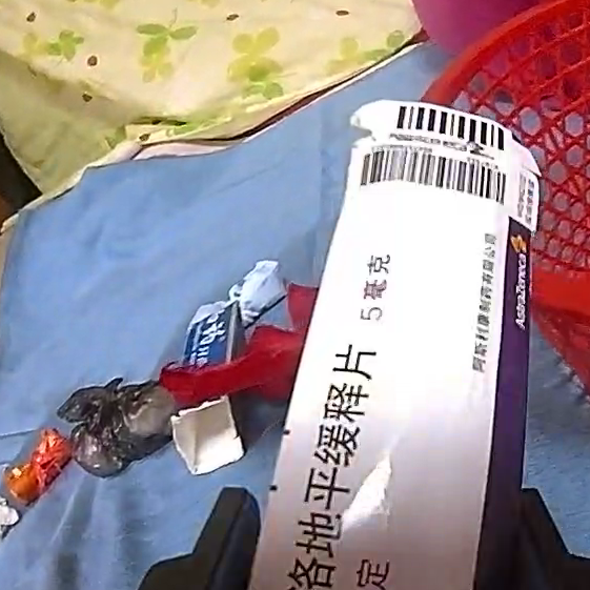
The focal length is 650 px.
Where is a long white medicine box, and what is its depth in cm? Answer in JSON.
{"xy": [399, 466], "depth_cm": 10.5}
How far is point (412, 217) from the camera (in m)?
0.122
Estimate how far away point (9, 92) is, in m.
1.071
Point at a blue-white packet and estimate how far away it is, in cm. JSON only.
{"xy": [220, 329], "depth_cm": 39.6}
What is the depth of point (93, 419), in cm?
42.0
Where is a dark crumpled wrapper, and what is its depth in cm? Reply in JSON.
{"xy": [115, 424], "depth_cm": 40.8}
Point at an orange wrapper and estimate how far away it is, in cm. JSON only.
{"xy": [41, 463], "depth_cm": 48.1}
